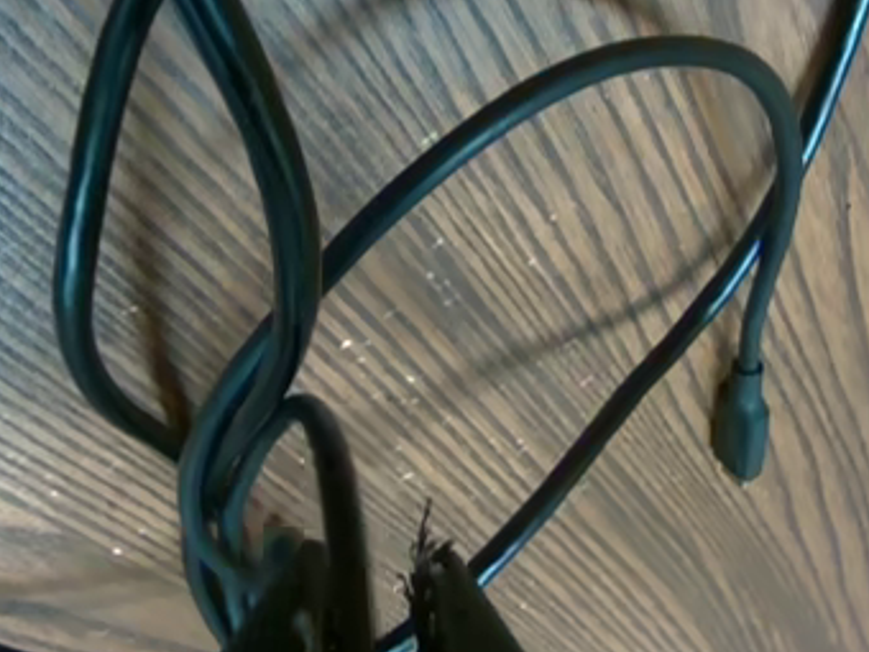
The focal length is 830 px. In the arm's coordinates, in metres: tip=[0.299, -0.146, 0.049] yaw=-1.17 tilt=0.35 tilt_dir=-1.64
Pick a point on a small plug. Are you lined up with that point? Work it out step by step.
Small plug: pixel (739, 420)
Spot straight below the gripper: (281, 313)
Offset right in the image ≈ 0.106 m
Offset up in the image ≈ -0.053 m
Image right, in the arm's axes = (cos(yaw), sin(yaw)) = (cos(-1.17), sin(-1.17)) = (0.390, -0.921)
Image up, in the arm's axes = (-sin(yaw), cos(yaw)) = (0.921, 0.390)
Move = offset right * image right + offset up * image up = 0.106 * (0.390, -0.921) + (-0.053) * (0.921, 0.390) = (-0.007, -0.118) m
Target = tip + move = (0.299, -0.146) + (-0.007, -0.118) = (0.292, -0.264) m
Distance to move = sqrt((-0.007)^2 + (-0.118)^2) = 0.118 m
Lined up (within 0.02 m)? 0.118 >= 0.02, so no
